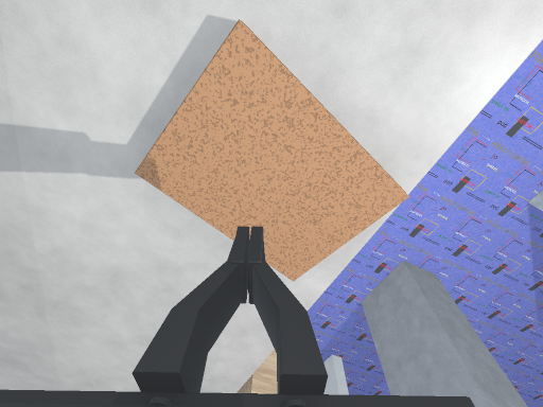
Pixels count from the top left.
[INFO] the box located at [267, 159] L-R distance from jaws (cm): 0.7 to the right
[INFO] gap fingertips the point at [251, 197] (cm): 7.3
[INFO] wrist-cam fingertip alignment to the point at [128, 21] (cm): 8.0 to the left / 10.4 up
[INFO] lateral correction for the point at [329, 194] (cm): 5.4 to the right
